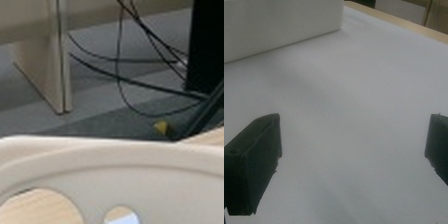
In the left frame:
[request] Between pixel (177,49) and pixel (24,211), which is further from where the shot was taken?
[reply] Pixel (177,49).
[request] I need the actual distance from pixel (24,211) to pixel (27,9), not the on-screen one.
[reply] 1.24m.
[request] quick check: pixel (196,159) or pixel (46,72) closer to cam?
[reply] Pixel (196,159).
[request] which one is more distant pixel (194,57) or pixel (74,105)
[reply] Pixel (74,105).
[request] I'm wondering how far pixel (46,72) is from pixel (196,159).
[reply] 1.78m.
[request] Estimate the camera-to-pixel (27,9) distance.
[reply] 1.61m.
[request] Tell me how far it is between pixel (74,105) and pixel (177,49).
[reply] 0.56m.
